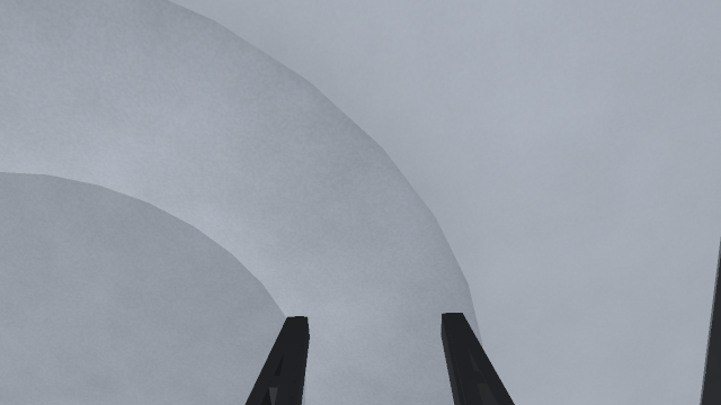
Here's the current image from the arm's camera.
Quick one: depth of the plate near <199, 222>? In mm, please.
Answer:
Estimated at 139 millimetres.
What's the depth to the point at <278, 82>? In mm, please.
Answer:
It's roughly 112 millimetres from the lens.
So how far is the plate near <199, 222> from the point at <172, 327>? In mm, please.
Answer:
~40 millimetres
